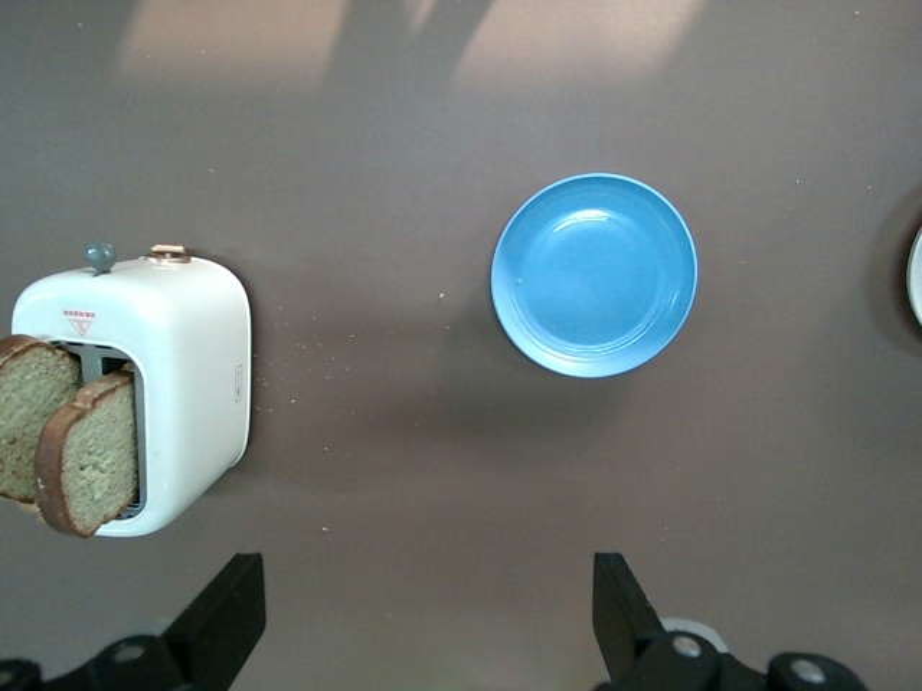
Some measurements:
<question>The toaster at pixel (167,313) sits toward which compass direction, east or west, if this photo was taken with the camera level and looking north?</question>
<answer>west</answer>
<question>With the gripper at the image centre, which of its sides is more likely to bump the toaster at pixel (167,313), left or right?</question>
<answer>left</answer>
